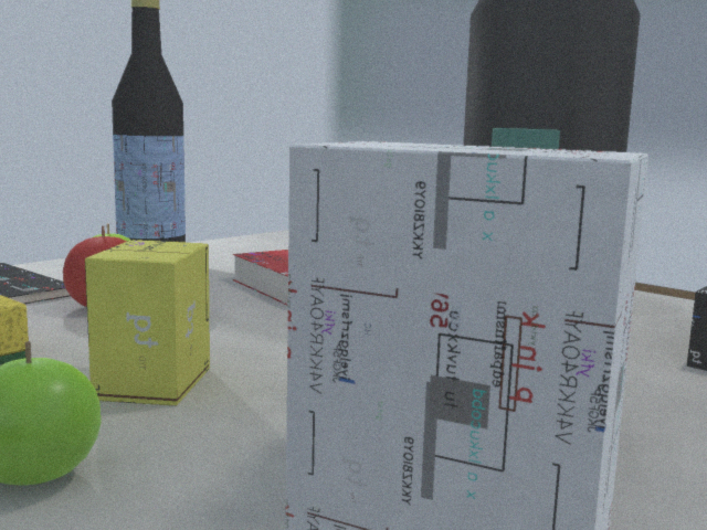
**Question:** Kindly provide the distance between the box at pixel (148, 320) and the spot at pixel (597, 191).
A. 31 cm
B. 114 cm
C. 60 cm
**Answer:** A. 31 cm

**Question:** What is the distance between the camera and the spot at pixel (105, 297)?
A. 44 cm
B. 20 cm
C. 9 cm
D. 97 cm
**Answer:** A. 44 cm

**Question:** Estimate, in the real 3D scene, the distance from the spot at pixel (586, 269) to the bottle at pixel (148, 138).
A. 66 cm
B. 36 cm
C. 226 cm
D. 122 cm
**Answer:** A. 66 cm

